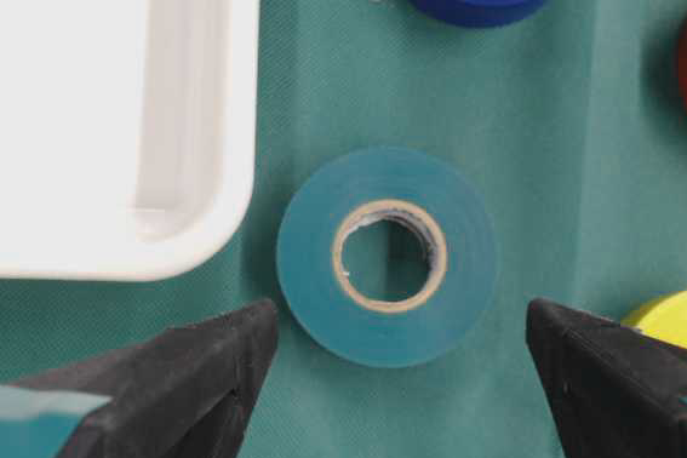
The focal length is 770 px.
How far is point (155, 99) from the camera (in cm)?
26.2
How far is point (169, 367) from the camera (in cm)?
11.6
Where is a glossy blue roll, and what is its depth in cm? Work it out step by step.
Pixel: (365, 336)
Opposite edges: (387, 148), (387, 366)
Span in the image = 366 − 148 = 218 px
True span ≈ 7.1 cm
Distance from the camera = focal length × true span ÷ span in the image = 770 × 7.1 ÷ 218 = 25.1 cm
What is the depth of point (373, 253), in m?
0.267
